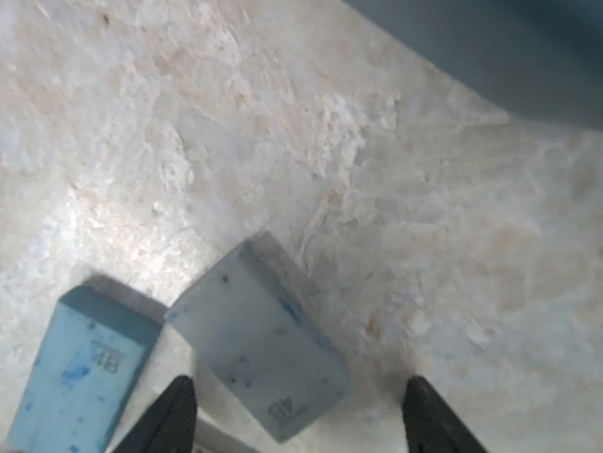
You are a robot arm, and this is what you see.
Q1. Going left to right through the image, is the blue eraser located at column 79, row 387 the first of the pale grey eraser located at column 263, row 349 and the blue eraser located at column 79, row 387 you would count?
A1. Yes

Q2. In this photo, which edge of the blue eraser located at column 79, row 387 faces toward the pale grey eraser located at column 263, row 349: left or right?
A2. Right

